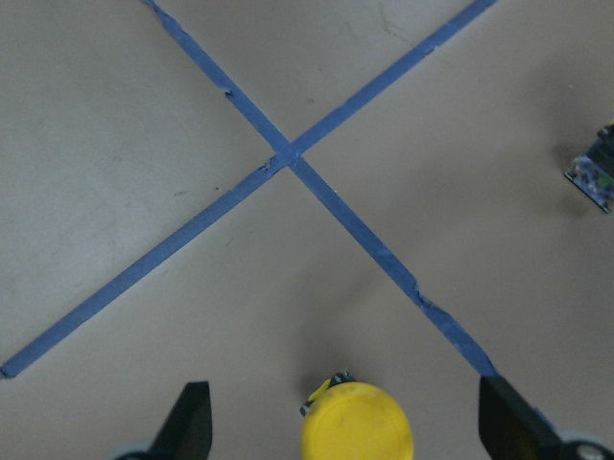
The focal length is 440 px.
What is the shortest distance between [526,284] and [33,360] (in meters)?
0.27

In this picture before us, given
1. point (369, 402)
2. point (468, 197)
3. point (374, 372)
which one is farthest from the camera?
point (468, 197)

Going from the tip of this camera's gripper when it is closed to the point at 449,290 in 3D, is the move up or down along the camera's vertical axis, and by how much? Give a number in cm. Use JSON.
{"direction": "up", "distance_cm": 2.6}

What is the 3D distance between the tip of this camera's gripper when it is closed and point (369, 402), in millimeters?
33

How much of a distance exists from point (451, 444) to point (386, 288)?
0.08 metres

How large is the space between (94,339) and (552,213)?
261 mm

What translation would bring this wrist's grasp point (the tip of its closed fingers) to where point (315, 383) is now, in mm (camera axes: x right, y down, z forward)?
(-10, 21, 68)

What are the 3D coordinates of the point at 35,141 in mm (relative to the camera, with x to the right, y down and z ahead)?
(-175, -54, 279)

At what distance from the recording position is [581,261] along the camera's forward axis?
237 millimetres

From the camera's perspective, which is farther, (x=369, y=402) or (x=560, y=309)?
(x=560, y=309)

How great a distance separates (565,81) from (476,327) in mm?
161

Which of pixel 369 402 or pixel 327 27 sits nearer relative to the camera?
pixel 369 402

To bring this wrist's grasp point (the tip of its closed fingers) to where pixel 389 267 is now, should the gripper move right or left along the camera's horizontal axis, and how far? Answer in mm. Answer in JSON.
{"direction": "right", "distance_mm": 31}

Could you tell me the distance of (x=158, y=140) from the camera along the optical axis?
27.4 centimetres

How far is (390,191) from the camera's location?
0.26 meters

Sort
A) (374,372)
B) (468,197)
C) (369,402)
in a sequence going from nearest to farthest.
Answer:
(369,402) → (374,372) → (468,197)

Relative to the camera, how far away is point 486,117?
26.5cm

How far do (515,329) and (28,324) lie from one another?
10.39 inches

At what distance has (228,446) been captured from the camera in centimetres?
22.2

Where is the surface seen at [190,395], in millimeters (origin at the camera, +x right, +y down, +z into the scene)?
(-37, 51, 135)

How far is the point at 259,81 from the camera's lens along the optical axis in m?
0.28

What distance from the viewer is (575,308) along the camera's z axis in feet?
0.76

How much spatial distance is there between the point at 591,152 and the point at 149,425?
10.49 inches

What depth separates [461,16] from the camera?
0.940 ft

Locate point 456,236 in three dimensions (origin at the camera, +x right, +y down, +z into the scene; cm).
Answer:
(7.9, 0.5, 24.5)

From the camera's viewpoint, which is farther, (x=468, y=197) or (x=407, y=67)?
(x=407, y=67)

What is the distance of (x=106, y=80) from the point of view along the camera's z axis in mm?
289
